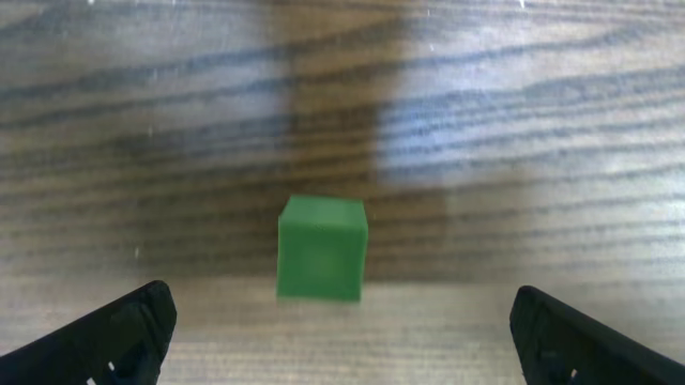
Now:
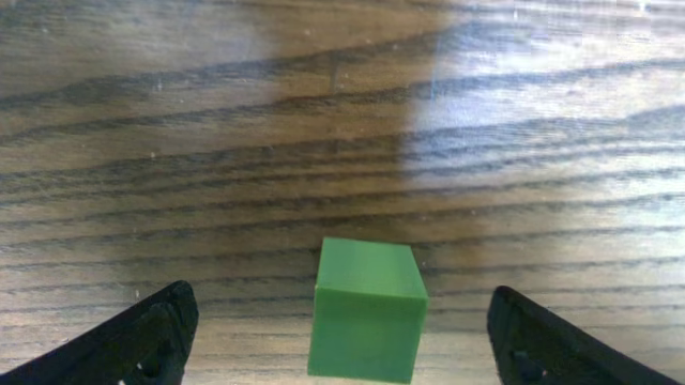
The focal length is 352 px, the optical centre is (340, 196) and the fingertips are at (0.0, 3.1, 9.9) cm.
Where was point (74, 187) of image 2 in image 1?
[85, 161]
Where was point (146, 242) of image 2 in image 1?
[144, 206]
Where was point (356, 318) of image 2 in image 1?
[312, 245]
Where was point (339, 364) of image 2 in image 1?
[302, 286]
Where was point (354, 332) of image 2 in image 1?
[312, 257]
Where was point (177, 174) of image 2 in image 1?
[169, 147]
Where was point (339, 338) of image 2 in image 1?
[300, 263]
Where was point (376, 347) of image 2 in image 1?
[329, 270]
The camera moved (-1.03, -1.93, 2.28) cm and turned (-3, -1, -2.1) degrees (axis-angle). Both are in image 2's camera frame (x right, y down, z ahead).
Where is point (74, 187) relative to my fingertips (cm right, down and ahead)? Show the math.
Same point in image 1: (85, 161)
Lens distortion: small
With the camera's turn undone = (85, 161) rotated by (3, 1, 2.1) degrees = (94, 134)
Shift in y = 134 − 187 = -53 px
Pixels from centre = 134 − 196 = -62 px
Depth = (focal length × move down − pixels from centre × move ahead) ÷ shift = (352 × (-1.93) − (-62) × 2.28) ÷ (-53) = (-679.36 − (-141.36)) ÷ (-53) = -538 ÷ (-53) = 10.2 cm
Right of the camera = (x − centre x) × depth ÷ focal length = (74 − 340) × 10.2 ÷ 352 = -7.7 cm
Down from the camera = (y − centre y) × depth ÷ focal length = (187 − 196) × 10.2 ÷ 352 = -0.3 cm
Offset = (right, down, depth) − fingertips = (-7.7, -0.3, 10.2) − (0.0, 3.1, 9.9) = (-7.7, -3.4, 0.3) cm
Between the fingers? no
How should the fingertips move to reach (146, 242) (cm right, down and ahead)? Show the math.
Same point in image 1: (144, 206)
Lens distortion: small
With the camera's turn undone = (144, 206) rotated by (3, 1, 2.1) degrees = (152, 181)
Shift in y = 181 − 242 = -61 px
Pixels from centre = 181 − 196 = -15 px
Depth = (focal length × move down − pixels from centre × move ahead) ÷ shift = (352 × (-1.93) − (-15) × 2.28) ÷ (-61) = (-679.36 − (-34.2)) ÷ (-61) = -645.16 ÷ (-61) = 10.6 cm
Right of the camera = (x − centre x) × depth ÷ focal length = (146 − 340) × 10.6 ÷ 352 = -5.8 cm
Down from the camera = (y − centre y) × depth ÷ focal length = (242 − 196) × 10.6 ÷ 352 = 1.4 cm
Offset = (right, down, depth) − fingertips = (-5.8, 1.4, 10.6) − (0.0, 3.1, 9.9) = (-5.8, -1.7, 0.7) cm
Between the fingers? no
